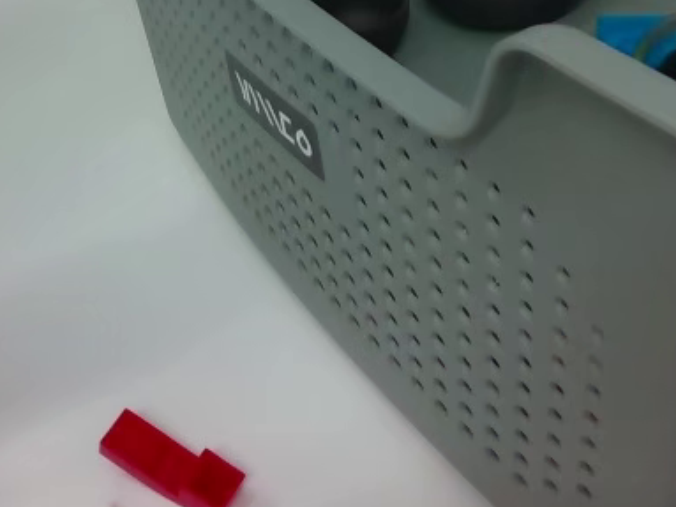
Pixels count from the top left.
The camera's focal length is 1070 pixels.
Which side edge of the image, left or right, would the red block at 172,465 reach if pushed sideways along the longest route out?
Right
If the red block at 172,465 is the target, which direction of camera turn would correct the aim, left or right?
Left
